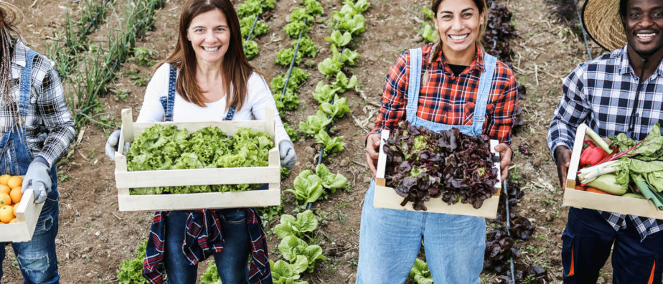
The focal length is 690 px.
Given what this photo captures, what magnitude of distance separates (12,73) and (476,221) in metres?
2.45

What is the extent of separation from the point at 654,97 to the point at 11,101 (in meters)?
3.21

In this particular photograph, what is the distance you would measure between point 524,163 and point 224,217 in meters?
3.21

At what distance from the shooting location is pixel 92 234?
5.17 meters

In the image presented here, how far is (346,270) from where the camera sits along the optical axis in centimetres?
488

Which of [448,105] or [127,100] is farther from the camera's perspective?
[127,100]

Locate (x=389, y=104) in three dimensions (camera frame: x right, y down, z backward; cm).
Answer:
(29, -19, -349)

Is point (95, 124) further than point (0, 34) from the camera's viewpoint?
Yes

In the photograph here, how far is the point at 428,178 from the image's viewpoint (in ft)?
10.3

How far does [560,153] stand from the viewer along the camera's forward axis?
11.5 ft

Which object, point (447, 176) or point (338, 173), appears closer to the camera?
point (447, 176)

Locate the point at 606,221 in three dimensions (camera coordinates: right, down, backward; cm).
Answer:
(142, 41, -354)

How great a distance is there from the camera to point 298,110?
21.3 ft

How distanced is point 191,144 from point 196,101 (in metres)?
0.26

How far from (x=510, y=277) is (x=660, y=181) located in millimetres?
1715

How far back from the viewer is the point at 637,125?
3.47 meters

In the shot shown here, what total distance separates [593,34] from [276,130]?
1.84 m

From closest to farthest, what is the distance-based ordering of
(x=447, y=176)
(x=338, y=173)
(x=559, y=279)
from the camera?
(x=447, y=176) → (x=559, y=279) → (x=338, y=173)

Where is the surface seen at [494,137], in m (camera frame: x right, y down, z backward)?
(0.82, -0.02, -3.46)

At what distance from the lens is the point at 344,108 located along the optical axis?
20.5 feet

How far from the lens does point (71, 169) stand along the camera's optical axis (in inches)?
227

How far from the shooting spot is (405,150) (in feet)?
10.8

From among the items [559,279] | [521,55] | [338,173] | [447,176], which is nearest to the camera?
[447,176]
